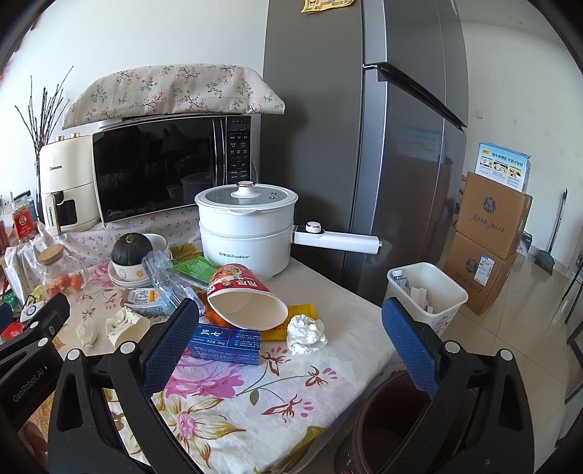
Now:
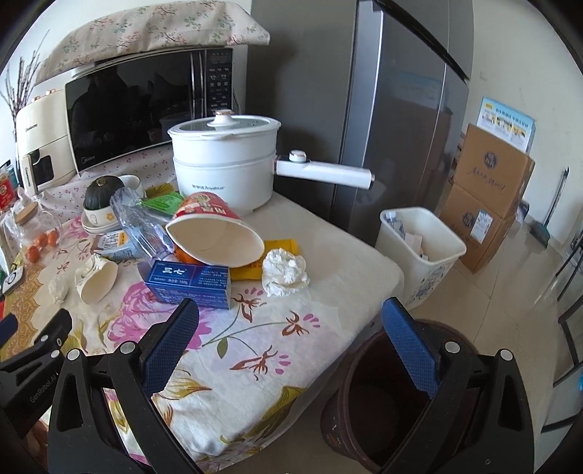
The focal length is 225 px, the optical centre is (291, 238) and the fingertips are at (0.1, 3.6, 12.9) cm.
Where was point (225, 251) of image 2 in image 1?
[254, 316]
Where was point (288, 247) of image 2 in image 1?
[308, 312]
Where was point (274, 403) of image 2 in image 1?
[300, 440]
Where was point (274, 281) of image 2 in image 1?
[298, 342]
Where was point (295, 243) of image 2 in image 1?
[313, 307]
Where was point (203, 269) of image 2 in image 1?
[238, 332]
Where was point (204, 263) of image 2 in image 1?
[237, 327]
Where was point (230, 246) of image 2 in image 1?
[258, 312]
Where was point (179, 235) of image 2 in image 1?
[216, 303]
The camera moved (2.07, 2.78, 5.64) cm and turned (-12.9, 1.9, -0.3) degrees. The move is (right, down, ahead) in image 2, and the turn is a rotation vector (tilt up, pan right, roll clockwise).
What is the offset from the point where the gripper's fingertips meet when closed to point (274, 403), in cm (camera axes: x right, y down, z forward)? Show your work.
Same point in image 1: (300, 440)
Lens distortion: too large to triangulate
Depth by eye ≈ 18.9 cm
Right of the camera ≈ -1.7 cm
Down from the camera ≈ 17.3 cm
From the fingertips = (right, down, depth) - fingertips = (-1.7, 17.3, 18.9) - (0.1, 3.6, 12.9) = (-1.8, 13.7, 6.0) cm
Between the fingers? no
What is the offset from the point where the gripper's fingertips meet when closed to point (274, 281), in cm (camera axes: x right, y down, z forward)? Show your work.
Same point in image 1: (298, 342)
Lens distortion: too large to triangulate
Depth by eye ≈ 29.1 cm
Right of the camera ≈ -2.3 cm
Down from the camera ≈ 5.7 cm
From the fingertips = (right, down, depth) - fingertips = (-2.3, 5.7, 29.1) - (0.1, 3.6, 12.9) = (-2.4, 2.1, 16.2) cm
Between the fingers? no
